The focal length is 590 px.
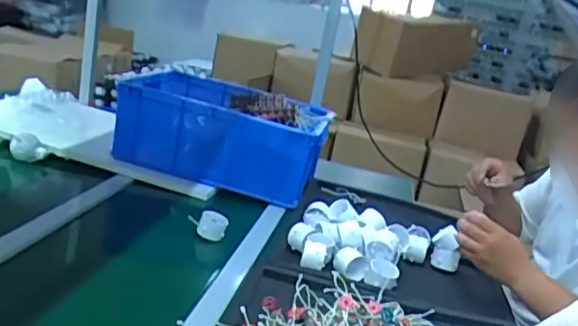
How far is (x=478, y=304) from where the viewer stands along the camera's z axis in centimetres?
100.1

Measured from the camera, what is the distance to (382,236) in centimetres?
106.3

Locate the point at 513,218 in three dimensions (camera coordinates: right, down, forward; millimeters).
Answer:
(489, 121, 1277)

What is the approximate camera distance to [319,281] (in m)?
0.97

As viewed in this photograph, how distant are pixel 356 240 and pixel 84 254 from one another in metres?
0.63

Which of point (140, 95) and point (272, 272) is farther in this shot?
point (140, 95)

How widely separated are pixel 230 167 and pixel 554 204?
72.2 centimetres

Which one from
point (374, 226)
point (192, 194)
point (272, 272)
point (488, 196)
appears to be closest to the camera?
point (272, 272)

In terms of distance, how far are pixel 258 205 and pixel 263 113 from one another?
0.21 meters

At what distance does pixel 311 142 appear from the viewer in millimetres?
1323

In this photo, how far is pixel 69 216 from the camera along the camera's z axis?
1118mm

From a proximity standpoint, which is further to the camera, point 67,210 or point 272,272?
point 67,210

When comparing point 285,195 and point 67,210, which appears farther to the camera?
point 285,195

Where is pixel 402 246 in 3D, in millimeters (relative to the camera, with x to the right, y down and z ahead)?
(215, 158, 1107)

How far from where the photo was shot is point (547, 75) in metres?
0.99

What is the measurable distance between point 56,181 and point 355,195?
73.5 centimetres

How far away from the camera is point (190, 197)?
1338 millimetres

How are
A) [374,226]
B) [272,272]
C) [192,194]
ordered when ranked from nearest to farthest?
1. [272,272]
2. [374,226]
3. [192,194]

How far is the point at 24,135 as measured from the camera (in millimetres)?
1372

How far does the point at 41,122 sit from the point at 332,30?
789mm

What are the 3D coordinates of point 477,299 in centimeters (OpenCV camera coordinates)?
(33.1, 24.0, 102.7)

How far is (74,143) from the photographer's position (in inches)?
57.73
